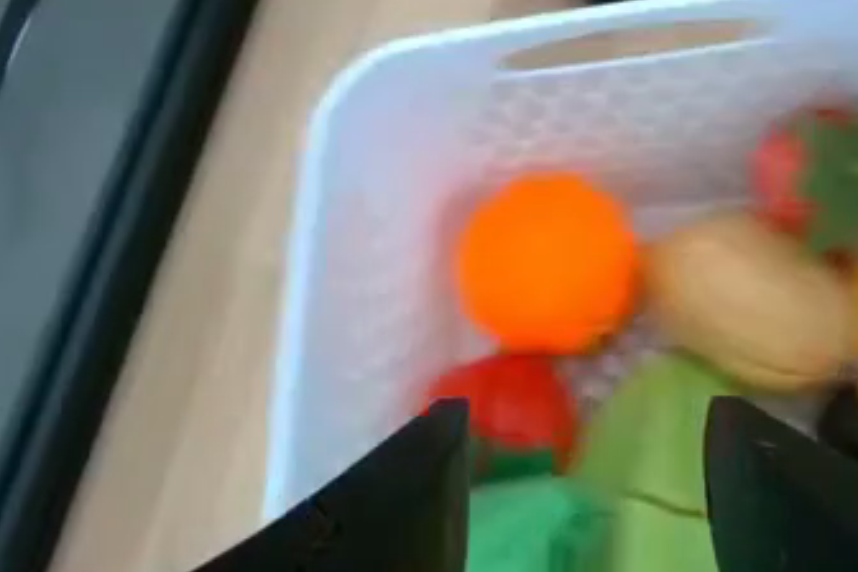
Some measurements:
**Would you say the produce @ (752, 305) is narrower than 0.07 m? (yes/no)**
Yes.

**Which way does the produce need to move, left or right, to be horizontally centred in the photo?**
Left.

